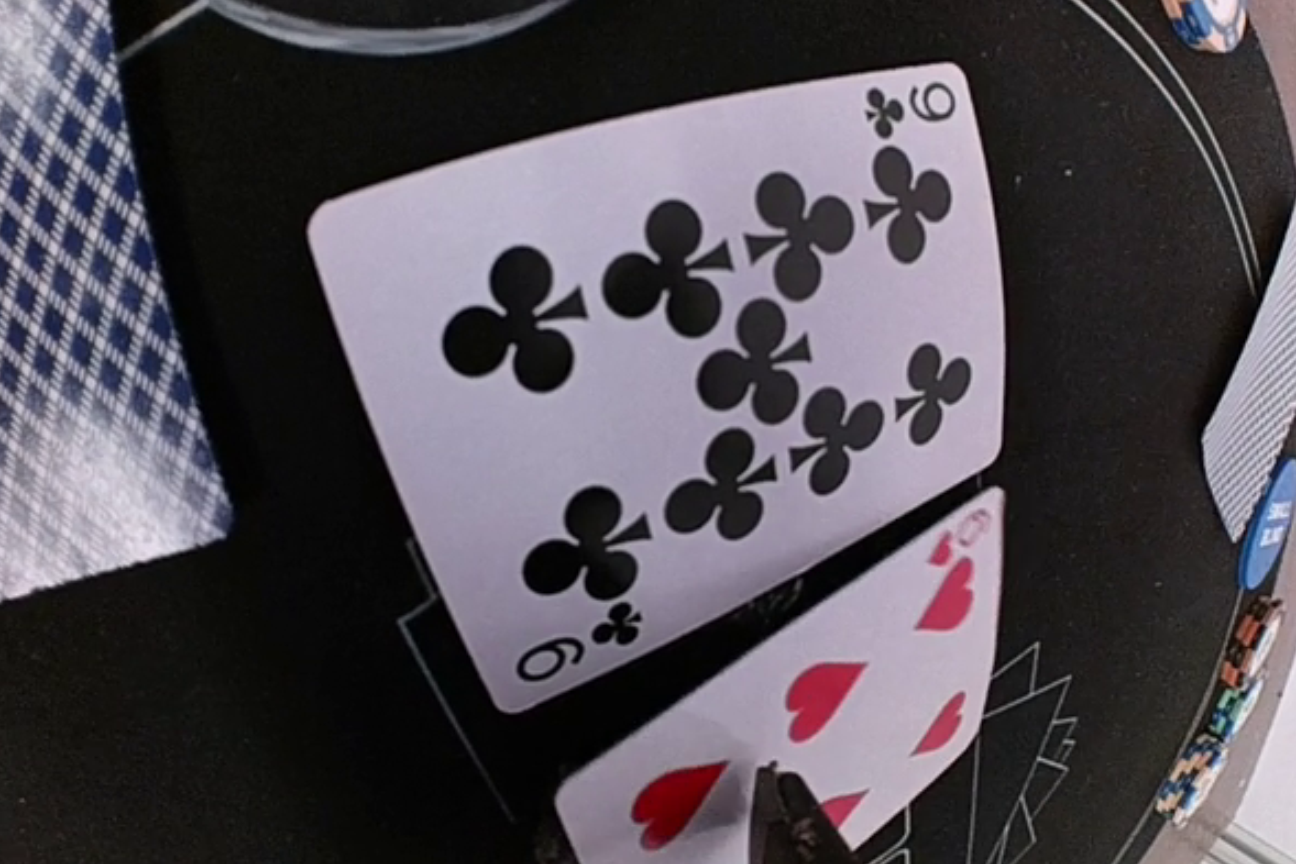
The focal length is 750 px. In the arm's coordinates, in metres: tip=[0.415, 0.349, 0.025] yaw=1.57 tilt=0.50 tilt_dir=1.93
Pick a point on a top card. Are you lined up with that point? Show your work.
Top card: at (672, 348)
Going straight down, the gripper lands at: (666, 799)
Gap right in the image ~ 0.003 m
Gap up in the image ~ 0.061 m
Image right, in the arm's axes = (cos(yaw), sin(yaw)) = (cos(1.57), sin(1.57)) = (0.001, 1.000)
Image up, in the arm's axes = (-sin(yaw), cos(yaw)) = (-1.000, 0.001)
Move = gap right * image right + gap up * image up = 0.003 * (0.001, 1.000) + 0.061 * (-1.000, 0.001) = (-0.061, 0.003) m
Goal = tip + move = (0.415, 0.349) + (-0.061, 0.003) = (0.354, 0.352) m
Distance to move = sqrt((-0.061)**2 + 0.003**2) = 0.061 m
Lined up (within 0.02 m)? 0.061 >= 0.02, so no
